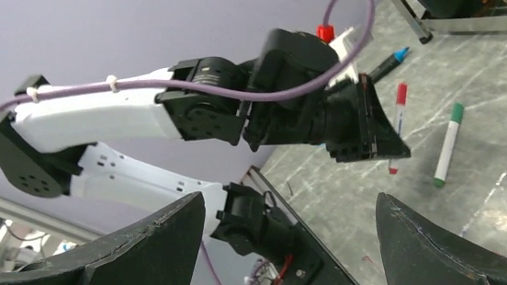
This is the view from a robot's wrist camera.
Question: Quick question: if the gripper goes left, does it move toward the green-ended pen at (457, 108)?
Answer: No

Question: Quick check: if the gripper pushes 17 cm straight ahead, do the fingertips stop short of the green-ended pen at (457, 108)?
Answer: Yes

